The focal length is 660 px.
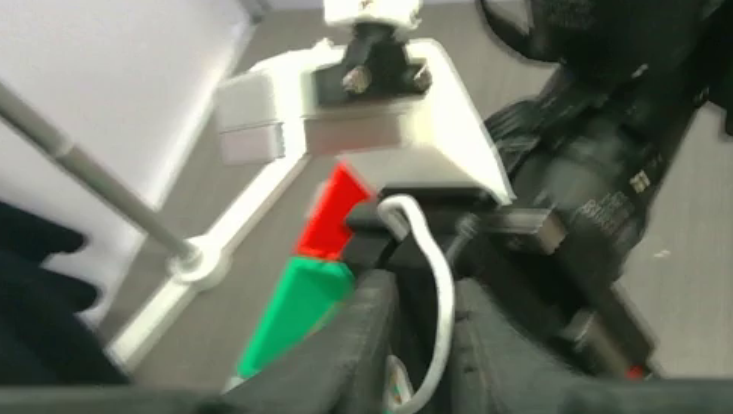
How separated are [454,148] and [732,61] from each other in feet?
0.432

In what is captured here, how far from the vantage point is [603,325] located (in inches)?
7.28

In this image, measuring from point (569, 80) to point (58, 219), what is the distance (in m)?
0.700

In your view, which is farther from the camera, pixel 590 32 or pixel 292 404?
pixel 590 32

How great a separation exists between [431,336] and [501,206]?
0.046m

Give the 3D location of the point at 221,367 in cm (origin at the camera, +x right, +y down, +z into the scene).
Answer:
(-14.8, 16.6, 69.2)

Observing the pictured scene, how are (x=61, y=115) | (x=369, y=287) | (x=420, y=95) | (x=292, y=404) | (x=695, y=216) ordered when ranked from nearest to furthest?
(x=292, y=404) < (x=369, y=287) < (x=420, y=95) < (x=695, y=216) < (x=61, y=115)

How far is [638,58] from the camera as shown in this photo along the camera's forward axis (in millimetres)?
189

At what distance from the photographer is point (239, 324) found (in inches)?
28.09

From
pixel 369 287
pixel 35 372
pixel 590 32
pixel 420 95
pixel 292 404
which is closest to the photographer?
pixel 292 404

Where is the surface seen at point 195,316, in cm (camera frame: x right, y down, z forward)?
(-18.6, 12.1, 74.1)

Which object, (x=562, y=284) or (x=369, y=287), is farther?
(x=562, y=284)

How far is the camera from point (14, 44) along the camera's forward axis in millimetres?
712

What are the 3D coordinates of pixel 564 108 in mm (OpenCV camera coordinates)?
(66, -33, 210)

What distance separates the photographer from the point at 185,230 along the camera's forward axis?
82.1 centimetres

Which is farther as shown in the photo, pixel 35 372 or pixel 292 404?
pixel 35 372

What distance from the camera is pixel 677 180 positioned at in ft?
2.006

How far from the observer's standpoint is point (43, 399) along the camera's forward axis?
36 millimetres

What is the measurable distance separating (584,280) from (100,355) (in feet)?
1.820

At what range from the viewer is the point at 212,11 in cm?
96.6

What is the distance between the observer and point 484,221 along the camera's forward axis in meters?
0.171

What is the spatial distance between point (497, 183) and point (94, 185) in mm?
496
